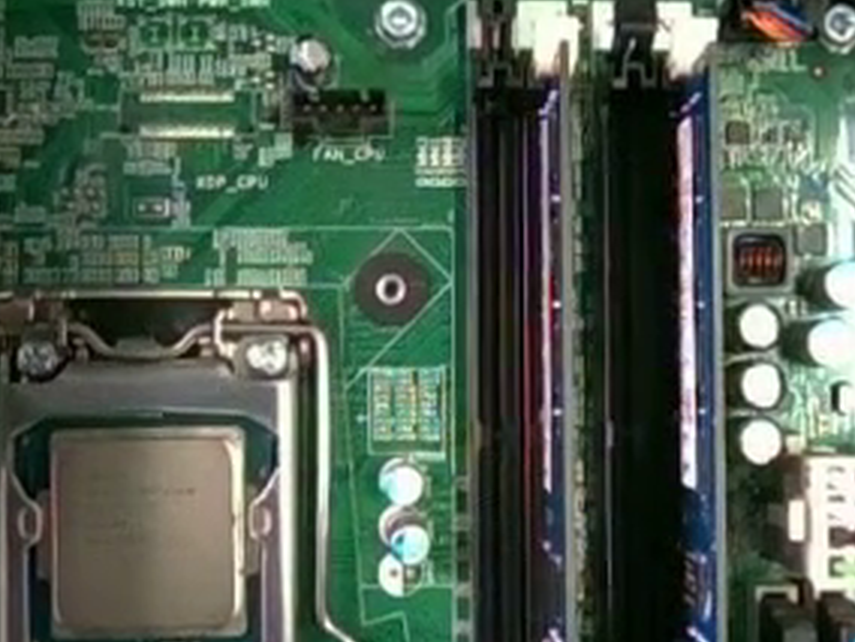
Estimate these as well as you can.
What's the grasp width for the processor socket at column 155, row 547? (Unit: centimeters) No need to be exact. 3 cm
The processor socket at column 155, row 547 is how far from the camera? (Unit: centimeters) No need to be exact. 18 cm
